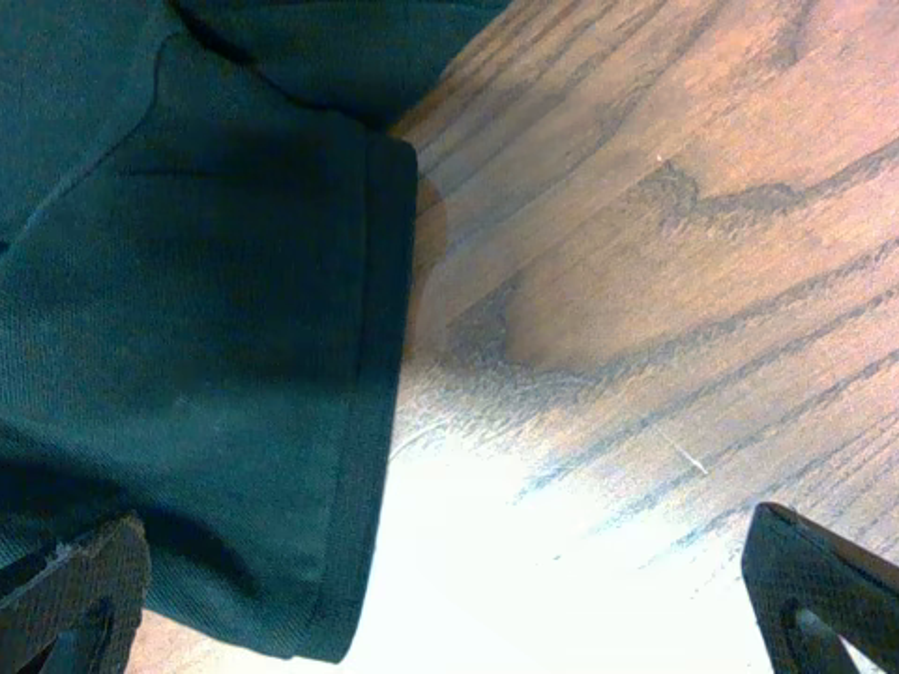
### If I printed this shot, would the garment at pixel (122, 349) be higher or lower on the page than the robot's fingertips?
Higher

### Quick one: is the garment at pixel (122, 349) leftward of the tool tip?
Yes

